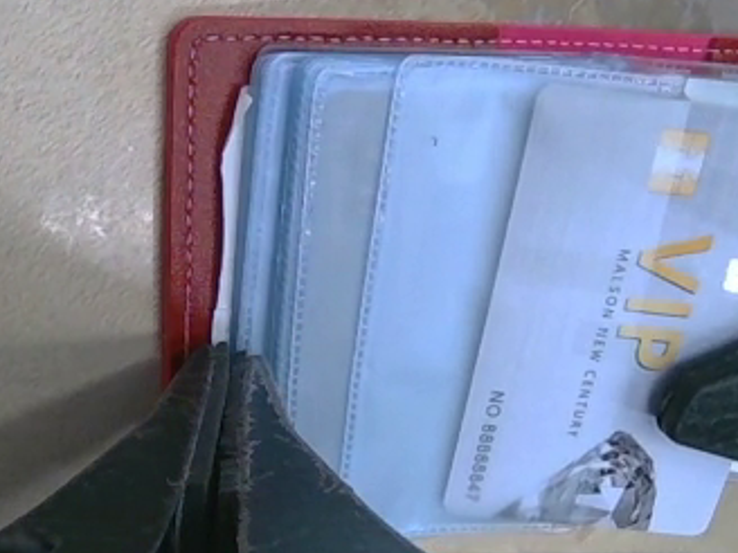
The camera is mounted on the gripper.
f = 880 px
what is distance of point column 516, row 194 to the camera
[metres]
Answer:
about 0.148 metres
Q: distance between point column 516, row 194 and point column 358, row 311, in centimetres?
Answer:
about 3.2 centimetres
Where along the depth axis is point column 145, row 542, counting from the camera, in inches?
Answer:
about 2.9 inches
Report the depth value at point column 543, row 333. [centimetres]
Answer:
about 16.0 centimetres
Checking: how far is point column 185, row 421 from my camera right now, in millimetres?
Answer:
about 108 millimetres
